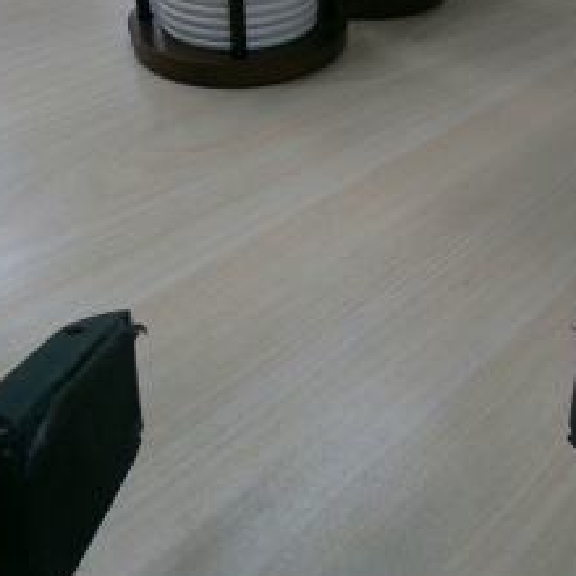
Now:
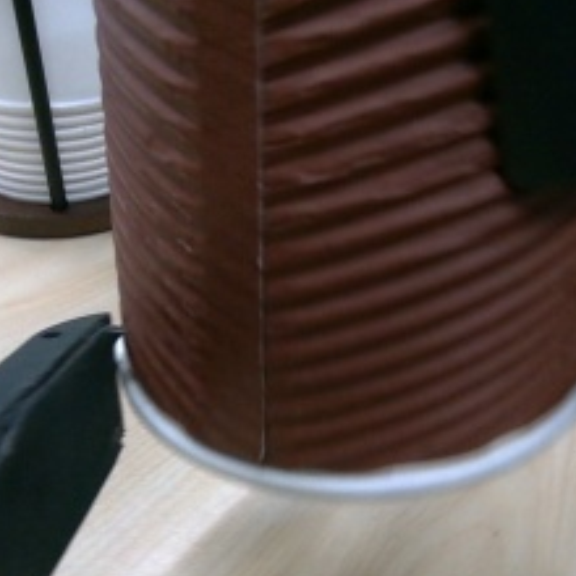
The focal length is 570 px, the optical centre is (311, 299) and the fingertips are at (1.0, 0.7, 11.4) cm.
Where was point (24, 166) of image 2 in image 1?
[208, 9]
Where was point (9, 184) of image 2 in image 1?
[190, 29]
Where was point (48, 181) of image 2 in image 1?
[231, 27]
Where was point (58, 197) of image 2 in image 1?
[239, 45]
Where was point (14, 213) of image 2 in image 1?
[195, 59]
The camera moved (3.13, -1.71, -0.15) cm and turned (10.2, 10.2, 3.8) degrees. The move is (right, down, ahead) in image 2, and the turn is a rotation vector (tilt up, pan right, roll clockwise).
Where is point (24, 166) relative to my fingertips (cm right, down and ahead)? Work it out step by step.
Match in image 1: (208, 9)
Lens distortion: small
With the camera's turn undone = (208, 9) rotated by (-10.2, -10.2, -3.8) degrees = (94, 127)
Disparity in x = 94 − 24 = 70 px
Pixels from centre = 94 − 311 = -217 px
Depth = (focal length × move right − pixels from centre × move ahead) / disparity = (570 × 3.13 − (-217) × (-0.15)) / 70 = (1784.1 − 32.55) / 70 = 1751.55 / 70 = 25.0 cm
Right of the camera = (x − centre x) × depth / focal length = (24 − 311) × 25.0 / 570 = -12.6 cm
Down from the camera = (y − centre y) × depth / focal length = (166 − 299) × 25.0 / 570 = -5.8 cm
From the fingertips = (right, down, depth) − fingertips = (-12.6, -5.8, 25.0) − (1.0, 0.7, 11.4) = (-13.6, -6.5, 13.6) cm
Would the fingertips close on that exact spot? no
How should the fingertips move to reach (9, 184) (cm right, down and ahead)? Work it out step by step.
Match in image 1: (190, 29)
Lens distortion: small
With the camera's turn undone = (190, 29) rotated by (-10.2, -10.2, -3.8) degrees = (76, 145)
Disparity in x = 76 − 9 = 67 px
Pixels from centre = 76 − 311 = -235 px
Depth = (focal length × move right − pixels from centre × move ahead) / disparity = (570 × 3.13 − (-235) × (-0.15)) / 67 = (1784.1 − 35.25) / 67 = 1748.85 / 67 = 26.1 cm
Right of the camera = (x − centre x) × depth / focal length = (9 − 311) × 26.1 / 570 = -13.8 cm
Down from the camera = (y − centre y) × depth / focal length = (184 − 299) × 26.1 / 570 = -5.3 cm
From the fingertips = (right, down, depth) − fingertips = (-13.8, -5.3, 26.1) − (1.0, 0.7, 11.4) = (-14.8, -6.0, 14.7) cm
Would the fingertips close on that exact spot? no
